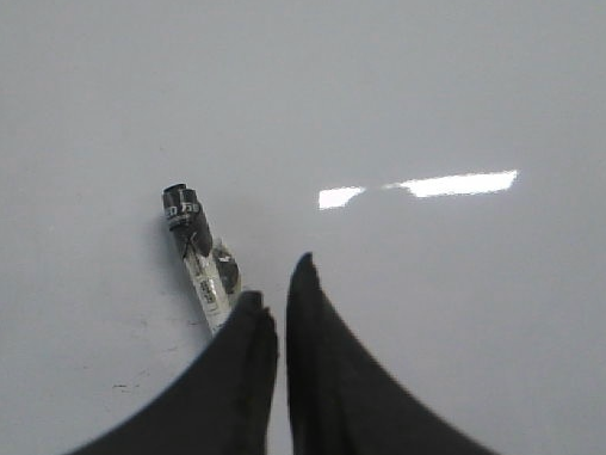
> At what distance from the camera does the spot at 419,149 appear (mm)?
357 mm
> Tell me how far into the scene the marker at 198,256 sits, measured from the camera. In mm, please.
337 mm
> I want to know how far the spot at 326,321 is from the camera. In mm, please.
101 mm
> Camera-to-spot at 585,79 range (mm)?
362 mm
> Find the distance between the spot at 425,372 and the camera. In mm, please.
357 mm
